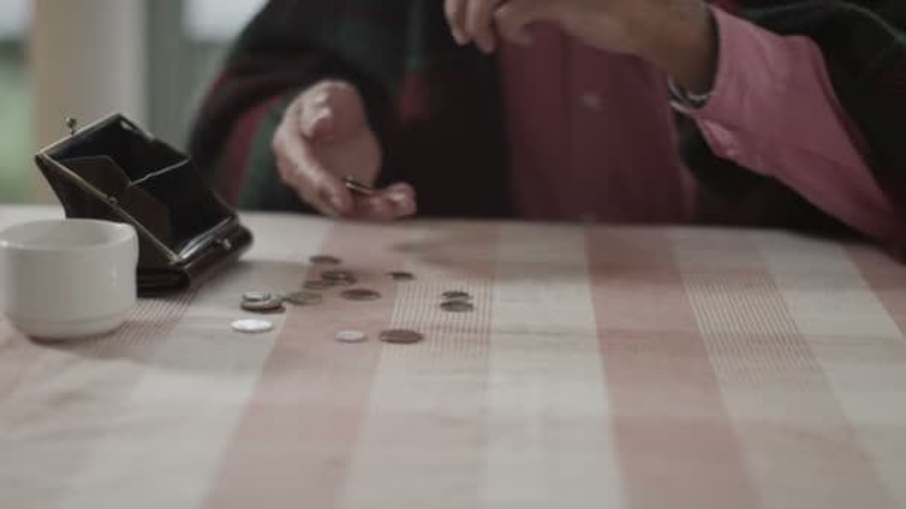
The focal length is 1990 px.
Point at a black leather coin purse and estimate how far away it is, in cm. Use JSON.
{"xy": [146, 201], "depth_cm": 99.2}
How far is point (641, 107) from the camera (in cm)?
139.4
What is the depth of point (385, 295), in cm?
101.5
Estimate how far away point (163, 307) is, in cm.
98.2
